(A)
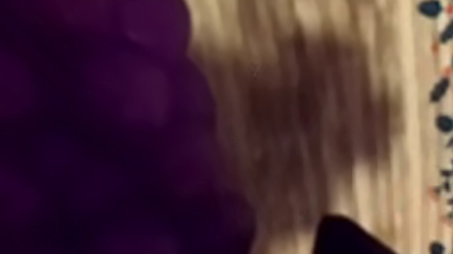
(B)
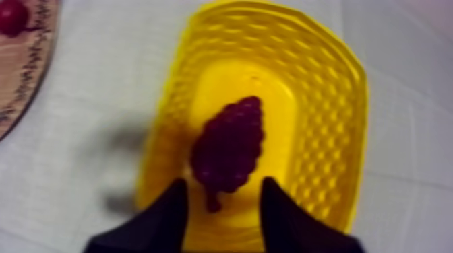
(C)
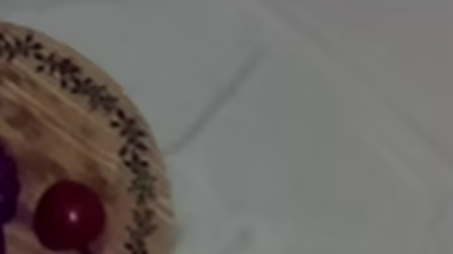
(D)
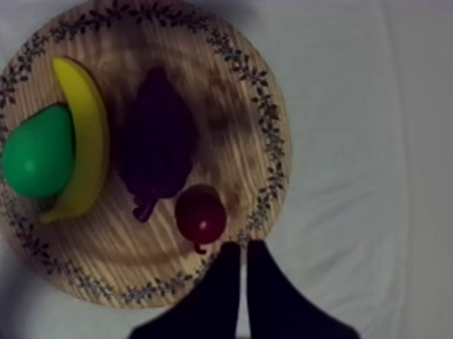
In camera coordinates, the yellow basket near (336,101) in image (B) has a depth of 26.8 centimetres.
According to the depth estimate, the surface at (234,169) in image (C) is 50.4 centimetres from the camera.
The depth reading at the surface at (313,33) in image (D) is 35.2 centimetres.
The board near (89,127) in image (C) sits 47.7 centimetres from the camera.
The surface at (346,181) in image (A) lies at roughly 15.1 centimetres from the camera.
